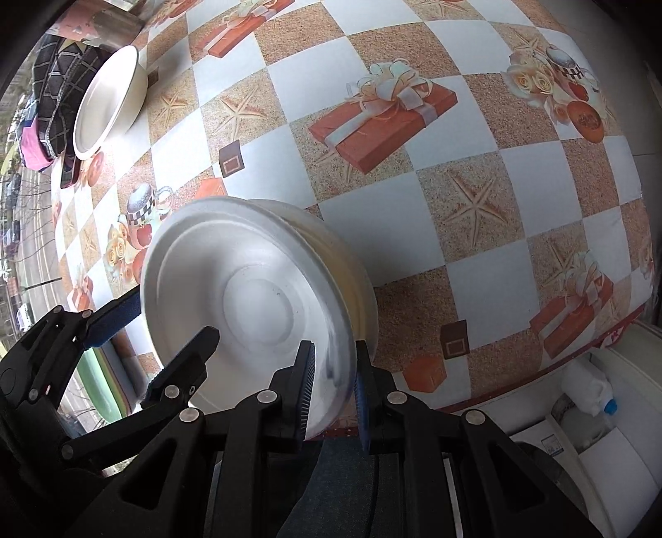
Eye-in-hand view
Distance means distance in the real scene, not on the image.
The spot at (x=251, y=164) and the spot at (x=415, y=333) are 202 mm apart.
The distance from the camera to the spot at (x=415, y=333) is 203 mm.
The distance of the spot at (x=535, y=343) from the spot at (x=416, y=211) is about 172 mm.
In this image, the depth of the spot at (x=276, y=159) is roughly 195 mm.
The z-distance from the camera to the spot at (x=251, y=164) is 199 mm.
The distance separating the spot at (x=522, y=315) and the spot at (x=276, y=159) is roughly 256 mm.
